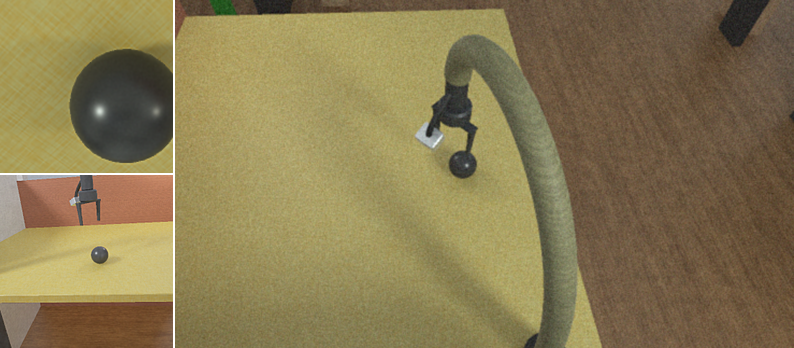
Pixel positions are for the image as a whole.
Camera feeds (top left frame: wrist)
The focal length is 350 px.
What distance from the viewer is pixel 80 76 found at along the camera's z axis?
219 mm

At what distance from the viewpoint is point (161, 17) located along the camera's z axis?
0.780ft

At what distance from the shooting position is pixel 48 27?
0.248 m

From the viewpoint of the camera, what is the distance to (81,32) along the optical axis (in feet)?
0.813
